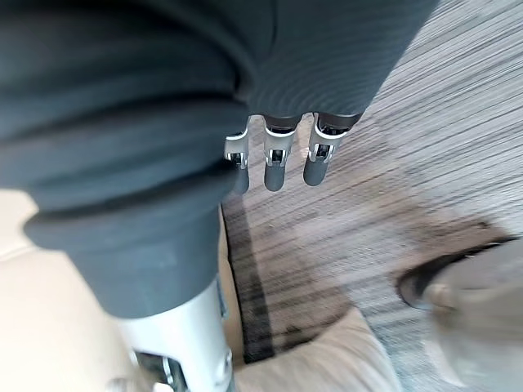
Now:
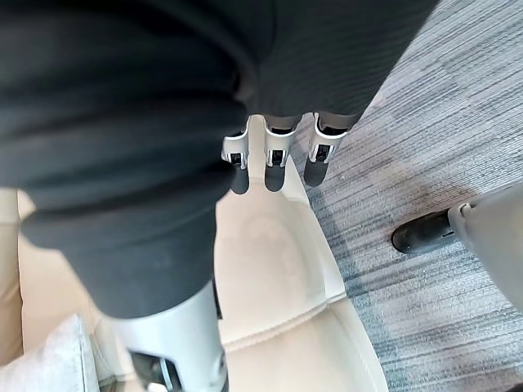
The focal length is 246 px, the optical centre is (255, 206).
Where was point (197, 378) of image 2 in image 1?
on the gripper
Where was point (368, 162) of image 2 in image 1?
[288, 215]
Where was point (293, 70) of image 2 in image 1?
on the gripper
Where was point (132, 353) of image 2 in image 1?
on the gripper
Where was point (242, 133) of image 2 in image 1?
on the gripper
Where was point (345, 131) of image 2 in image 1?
on the gripper
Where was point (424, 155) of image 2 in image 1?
[339, 215]
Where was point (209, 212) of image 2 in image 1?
on the gripper
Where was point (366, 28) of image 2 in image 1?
on the gripper
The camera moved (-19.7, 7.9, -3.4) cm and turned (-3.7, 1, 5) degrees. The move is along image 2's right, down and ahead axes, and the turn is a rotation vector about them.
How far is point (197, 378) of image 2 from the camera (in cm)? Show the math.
In image 1: it moves with the camera, so can't triangulate
Depth ≈ 6.9 cm
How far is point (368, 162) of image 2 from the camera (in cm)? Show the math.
In image 1: (288, 215)
Lens distortion: small
With the camera's turn undone = (288, 215) rotated by (3.7, -1, -5) degrees = (284, 196)
Parallax in x = 284 - 368 = -84 px
Pixels from centre = 284 - 255 = 29 px
Depth = (focal length × move right - pixels from centre × move ahead) / parallax = (246 × (-19.7) - 29 × (-3.4)) / (-84) = (-4846.2 - (-98.6)) / (-84) = -4747.6 / (-84) = 56.5 cm
